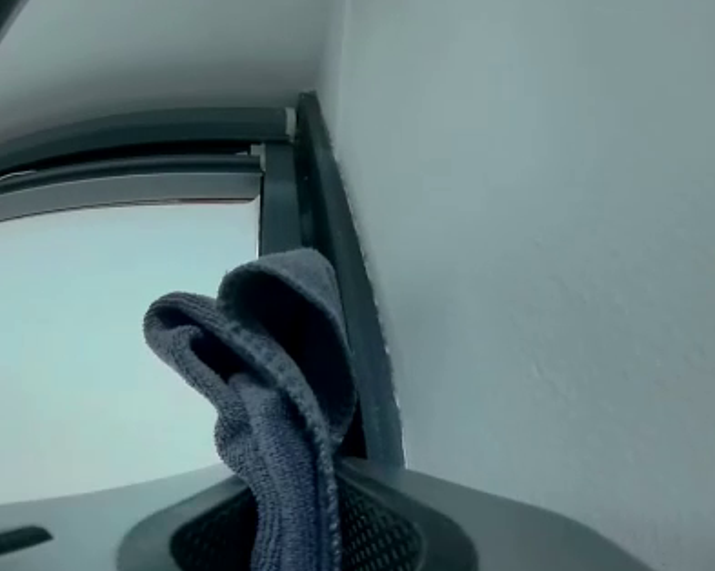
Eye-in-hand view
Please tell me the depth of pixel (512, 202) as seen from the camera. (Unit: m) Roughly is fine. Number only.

0.07

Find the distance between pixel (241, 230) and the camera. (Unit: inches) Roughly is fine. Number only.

14

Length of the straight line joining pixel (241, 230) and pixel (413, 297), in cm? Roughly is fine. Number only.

30

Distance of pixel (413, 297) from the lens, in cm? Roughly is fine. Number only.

13

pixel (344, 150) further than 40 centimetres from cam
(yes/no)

no

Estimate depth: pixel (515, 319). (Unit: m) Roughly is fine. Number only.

0.07

